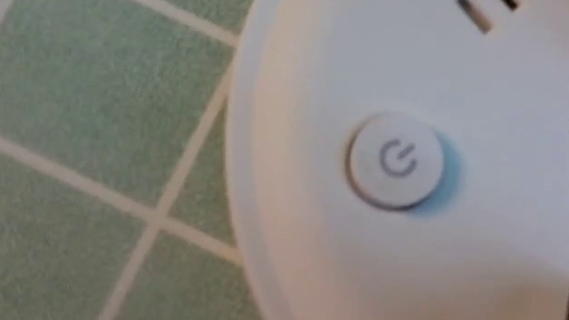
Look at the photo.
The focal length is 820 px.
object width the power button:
15 mm
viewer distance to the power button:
130 mm
